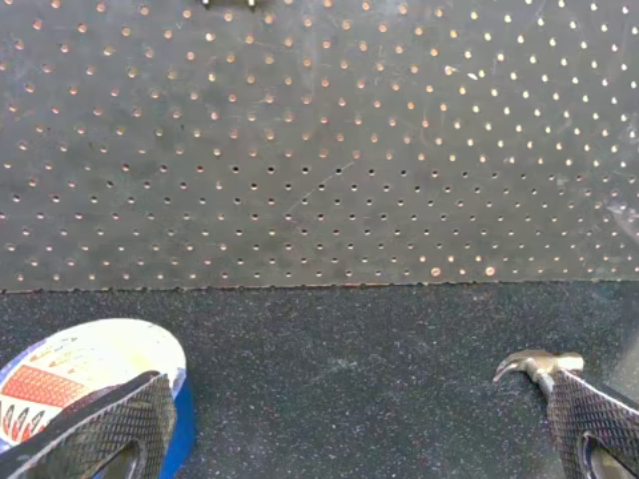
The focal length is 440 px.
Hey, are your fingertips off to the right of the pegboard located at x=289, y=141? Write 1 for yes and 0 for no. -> 1
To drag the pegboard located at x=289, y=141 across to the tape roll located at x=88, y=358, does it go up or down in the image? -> down
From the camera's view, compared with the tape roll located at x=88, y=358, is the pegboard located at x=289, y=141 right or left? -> right
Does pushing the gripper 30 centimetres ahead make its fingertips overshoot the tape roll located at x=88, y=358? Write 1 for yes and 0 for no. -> 1
